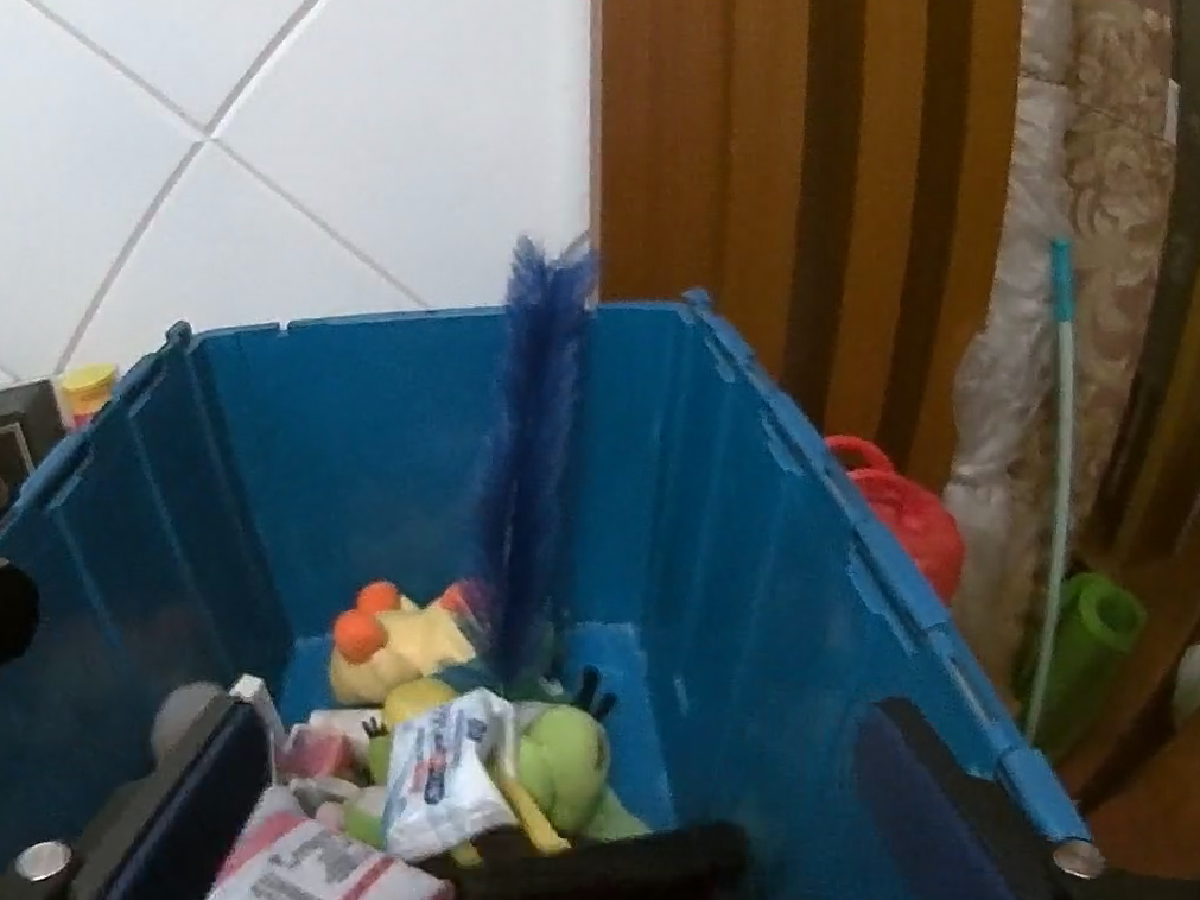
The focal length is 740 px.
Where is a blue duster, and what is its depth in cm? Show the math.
Position in the image: (537, 441)
Opposite edges: (491, 461), (566, 470)
Size in the image = sqrt((566 - 491)^2 + (470 - 461)^2) = 76 px
Real size: about 5.1 cm
Depth = focal length * real size / size in the image = 740 * 5.1 / 76 = 49.7 cm
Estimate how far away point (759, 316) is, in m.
0.75
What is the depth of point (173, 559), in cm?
43.9
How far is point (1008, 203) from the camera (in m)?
0.73
